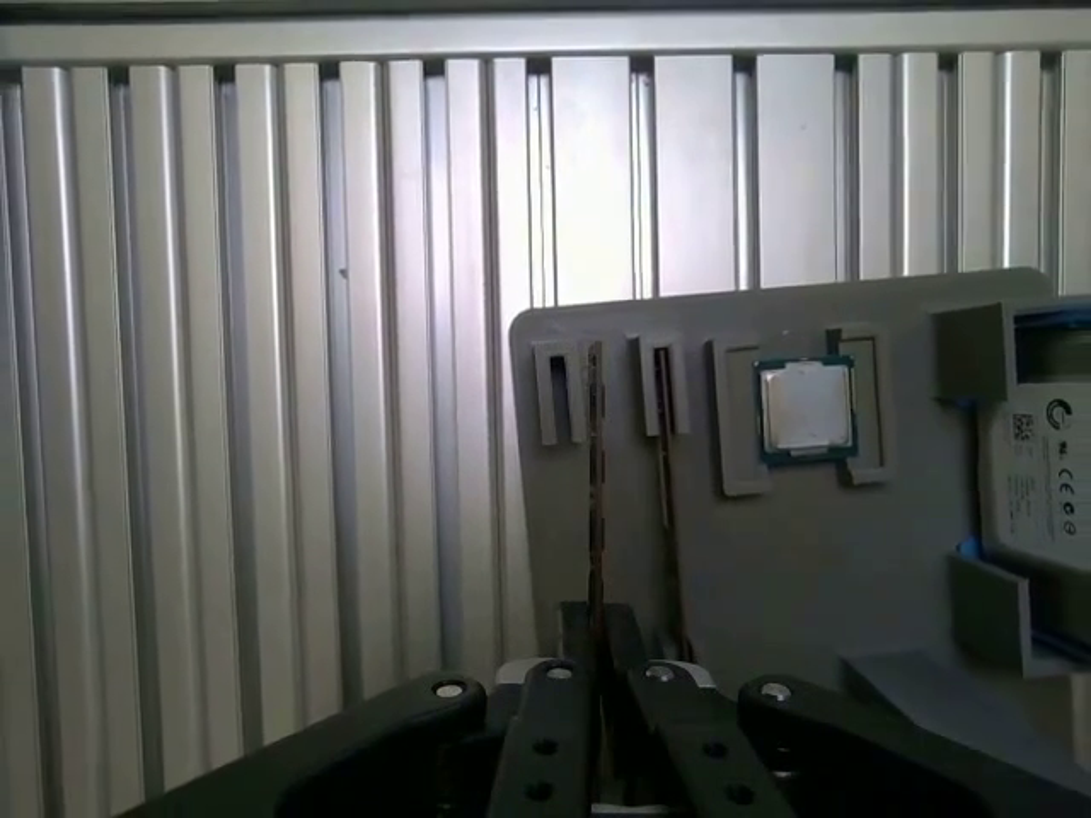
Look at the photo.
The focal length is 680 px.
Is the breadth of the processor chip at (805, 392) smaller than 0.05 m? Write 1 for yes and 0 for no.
1
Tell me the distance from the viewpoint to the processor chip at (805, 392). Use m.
I'd say 0.242 m.
